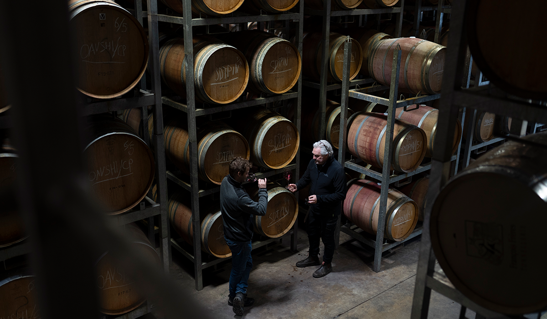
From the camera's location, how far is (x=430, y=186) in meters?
2.18

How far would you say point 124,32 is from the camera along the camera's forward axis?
4.04 metres

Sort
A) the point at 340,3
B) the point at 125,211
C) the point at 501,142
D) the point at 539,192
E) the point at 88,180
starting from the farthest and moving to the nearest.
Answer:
the point at 501,142, the point at 340,3, the point at 125,211, the point at 539,192, the point at 88,180

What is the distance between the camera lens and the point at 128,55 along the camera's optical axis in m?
4.14

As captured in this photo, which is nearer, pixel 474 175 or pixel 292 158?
pixel 474 175

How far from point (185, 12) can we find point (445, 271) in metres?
4.20

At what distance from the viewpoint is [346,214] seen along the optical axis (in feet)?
23.0

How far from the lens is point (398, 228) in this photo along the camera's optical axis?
21.8 feet

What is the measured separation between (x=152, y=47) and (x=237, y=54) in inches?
50.0

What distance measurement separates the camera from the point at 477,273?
1.88 m

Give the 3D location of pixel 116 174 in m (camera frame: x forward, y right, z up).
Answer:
(4.30, -1.53, -0.14)

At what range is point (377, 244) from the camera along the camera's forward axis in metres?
6.61

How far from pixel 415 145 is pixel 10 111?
20.7 feet

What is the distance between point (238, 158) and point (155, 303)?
15.8ft

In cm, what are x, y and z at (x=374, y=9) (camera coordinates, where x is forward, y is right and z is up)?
(724, 165, 247)

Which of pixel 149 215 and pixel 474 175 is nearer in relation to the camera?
pixel 474 175

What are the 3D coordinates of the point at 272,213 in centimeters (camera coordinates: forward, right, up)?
(648, -2, -80)

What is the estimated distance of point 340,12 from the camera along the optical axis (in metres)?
6.90

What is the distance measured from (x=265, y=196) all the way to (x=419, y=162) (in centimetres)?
252

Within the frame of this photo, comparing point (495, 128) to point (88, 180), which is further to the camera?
point (495, 128)

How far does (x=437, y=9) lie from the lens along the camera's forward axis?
7.85 m

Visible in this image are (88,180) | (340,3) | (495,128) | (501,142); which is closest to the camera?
(88,180)

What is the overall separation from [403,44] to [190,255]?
4328mm
